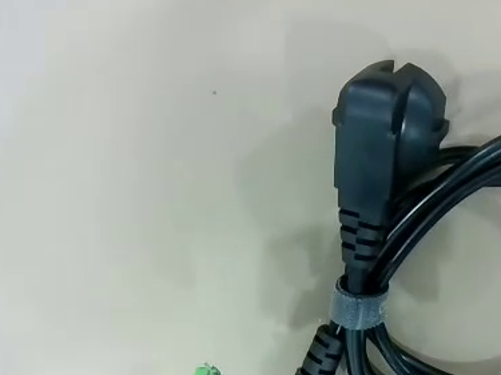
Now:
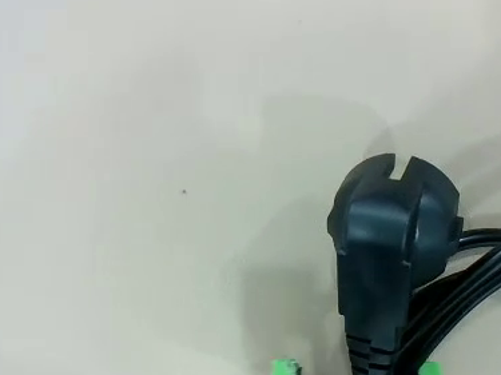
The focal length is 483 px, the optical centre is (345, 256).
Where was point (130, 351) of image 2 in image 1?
[143, 239]
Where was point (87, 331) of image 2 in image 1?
[107, 218]
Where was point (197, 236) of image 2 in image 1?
[219, 134]
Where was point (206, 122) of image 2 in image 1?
[239, 37]
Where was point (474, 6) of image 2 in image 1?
out of view
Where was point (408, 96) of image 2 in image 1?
[412, 29]
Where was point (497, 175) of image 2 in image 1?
[486, 102]
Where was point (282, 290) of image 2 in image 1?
[288, 186]
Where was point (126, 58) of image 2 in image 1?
out of view
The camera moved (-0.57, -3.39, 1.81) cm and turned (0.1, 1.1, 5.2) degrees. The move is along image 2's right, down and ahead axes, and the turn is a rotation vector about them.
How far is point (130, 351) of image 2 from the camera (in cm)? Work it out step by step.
In image 1: (143, 239)
Lens distortion: too large to triangulate
Depth by eye ≈ 16.3 cm
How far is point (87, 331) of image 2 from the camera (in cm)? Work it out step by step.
In image 1: (107, 218)
Lens distortion: too large to triangulate
Depth by eye ≈ 16.2 cm
